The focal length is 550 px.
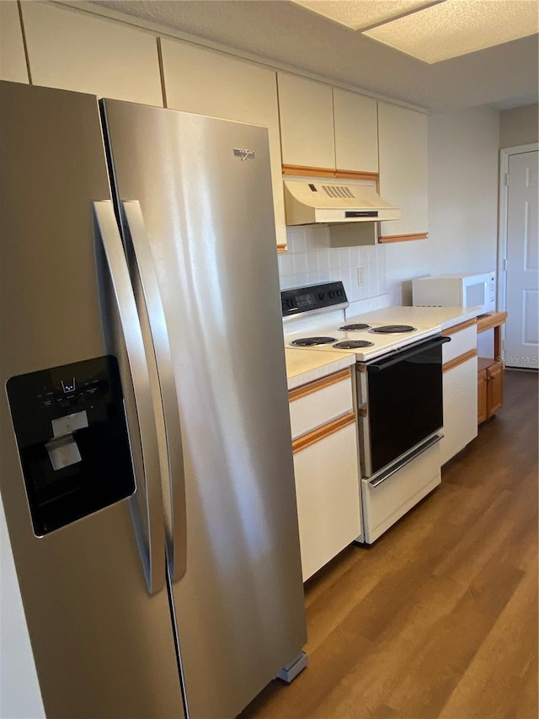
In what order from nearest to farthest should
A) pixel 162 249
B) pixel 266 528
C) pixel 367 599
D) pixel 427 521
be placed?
1. pixel 162 249
2. pixel 266 528
3. pixel 367 599
4. pixel 427 521

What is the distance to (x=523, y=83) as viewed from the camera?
3.33m

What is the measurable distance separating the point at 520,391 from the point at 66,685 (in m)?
4.43

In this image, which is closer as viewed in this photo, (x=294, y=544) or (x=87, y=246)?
(x=87, y=246)

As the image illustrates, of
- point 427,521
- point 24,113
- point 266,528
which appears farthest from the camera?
point 427,521

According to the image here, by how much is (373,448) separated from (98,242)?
166 cm

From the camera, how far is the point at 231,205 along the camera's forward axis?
1.43 metres

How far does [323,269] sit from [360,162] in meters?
0.61

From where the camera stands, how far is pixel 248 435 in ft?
5.02

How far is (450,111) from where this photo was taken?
436 cm

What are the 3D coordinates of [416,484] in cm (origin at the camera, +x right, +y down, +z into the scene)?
(76, 65, 283)

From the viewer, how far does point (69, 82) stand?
5.21 feet

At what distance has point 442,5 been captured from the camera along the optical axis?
2.00 m

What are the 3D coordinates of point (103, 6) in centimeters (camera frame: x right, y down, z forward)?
(-52, -110, 169)

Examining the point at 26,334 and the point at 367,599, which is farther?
the point at 367,599

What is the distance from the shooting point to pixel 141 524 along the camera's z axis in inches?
49.9

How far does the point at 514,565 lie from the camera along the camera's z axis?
7.76 ft

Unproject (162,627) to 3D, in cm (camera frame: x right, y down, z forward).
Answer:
(-26, 66, 135)

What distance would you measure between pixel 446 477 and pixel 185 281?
249 centimetres

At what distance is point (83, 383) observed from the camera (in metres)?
1.15

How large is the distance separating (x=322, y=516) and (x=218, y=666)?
833 millimetres

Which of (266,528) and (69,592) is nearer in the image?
(69,592)

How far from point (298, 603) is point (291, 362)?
0.91 metres
